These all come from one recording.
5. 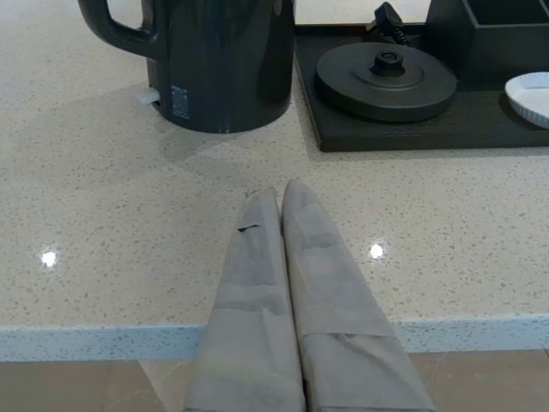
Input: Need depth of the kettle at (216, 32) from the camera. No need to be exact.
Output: 37 cm
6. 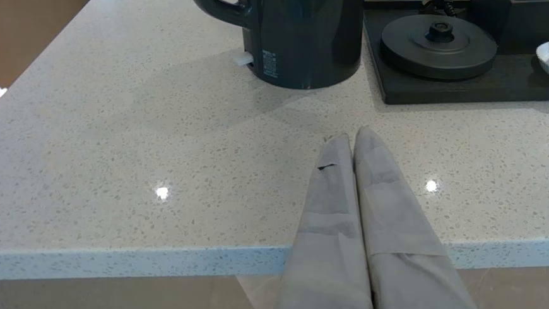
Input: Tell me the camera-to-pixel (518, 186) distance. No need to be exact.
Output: 34 cm
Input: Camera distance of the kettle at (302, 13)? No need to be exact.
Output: 38 cm
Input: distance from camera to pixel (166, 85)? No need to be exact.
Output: 49 cm
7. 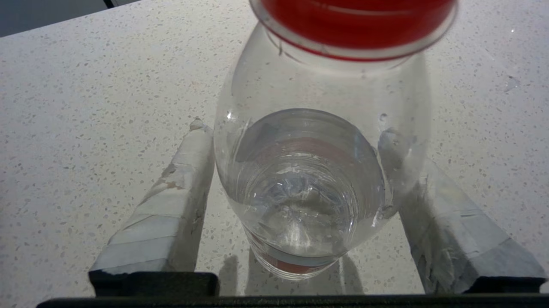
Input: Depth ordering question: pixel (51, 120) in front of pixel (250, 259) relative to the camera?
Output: Nope
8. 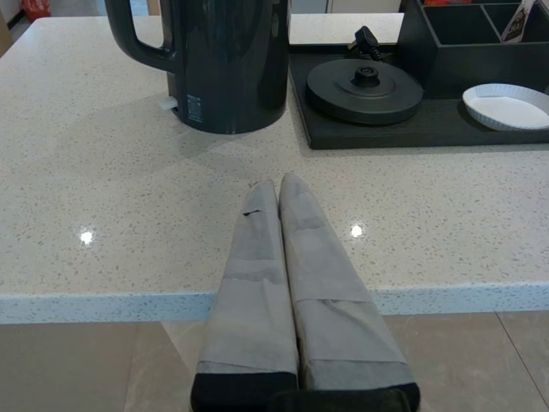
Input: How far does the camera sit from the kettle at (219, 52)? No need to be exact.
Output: 37 cm
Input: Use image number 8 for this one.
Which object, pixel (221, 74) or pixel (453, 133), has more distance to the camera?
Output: Pixel (453, 133)
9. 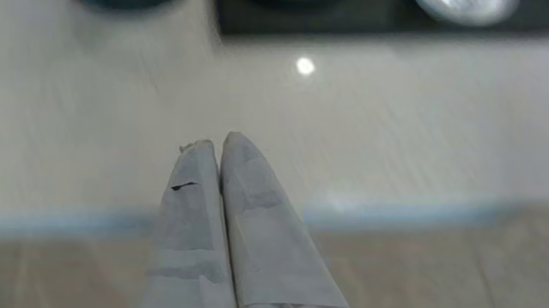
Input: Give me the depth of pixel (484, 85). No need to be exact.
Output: 58 cm
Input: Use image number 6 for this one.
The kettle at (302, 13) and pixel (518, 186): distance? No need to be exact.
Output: 25 cm
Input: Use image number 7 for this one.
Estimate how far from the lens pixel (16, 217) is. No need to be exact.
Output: 22 cm
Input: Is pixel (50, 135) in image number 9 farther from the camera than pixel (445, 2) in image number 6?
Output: Nope
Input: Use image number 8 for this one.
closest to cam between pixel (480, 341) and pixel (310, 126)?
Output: Pixel (310, 126)
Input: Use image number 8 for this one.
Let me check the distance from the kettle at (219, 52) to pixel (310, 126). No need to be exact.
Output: 15 cm
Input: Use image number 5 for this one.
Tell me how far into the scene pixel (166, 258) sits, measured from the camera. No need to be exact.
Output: 35 cm
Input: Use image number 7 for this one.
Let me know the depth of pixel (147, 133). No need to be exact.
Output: 26 cm
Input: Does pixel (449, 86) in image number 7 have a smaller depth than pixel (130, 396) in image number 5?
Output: Yep
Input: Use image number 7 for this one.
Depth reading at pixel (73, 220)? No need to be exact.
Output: 22 cm
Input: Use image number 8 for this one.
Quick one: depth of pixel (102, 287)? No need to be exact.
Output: 30 cm
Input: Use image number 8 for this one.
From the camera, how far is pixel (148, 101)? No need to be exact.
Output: 50 cm
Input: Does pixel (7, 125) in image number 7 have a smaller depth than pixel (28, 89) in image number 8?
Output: Yep
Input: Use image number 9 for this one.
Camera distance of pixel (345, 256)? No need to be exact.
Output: 132 cm
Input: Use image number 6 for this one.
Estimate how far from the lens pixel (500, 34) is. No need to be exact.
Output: 47 cm
